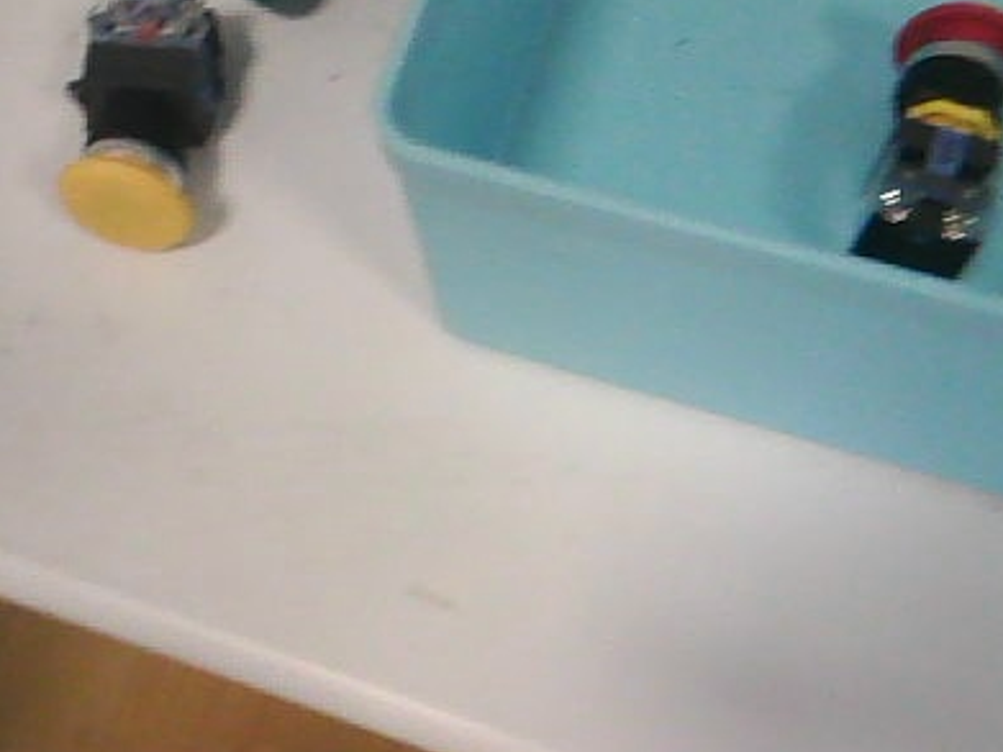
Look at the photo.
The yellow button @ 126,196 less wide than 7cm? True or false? True.
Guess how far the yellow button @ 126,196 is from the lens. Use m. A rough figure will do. The depth is 0.37m.
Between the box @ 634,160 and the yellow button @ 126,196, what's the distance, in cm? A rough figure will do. I'd say 15cm.
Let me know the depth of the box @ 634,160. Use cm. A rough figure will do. Its depth is about 39cm.
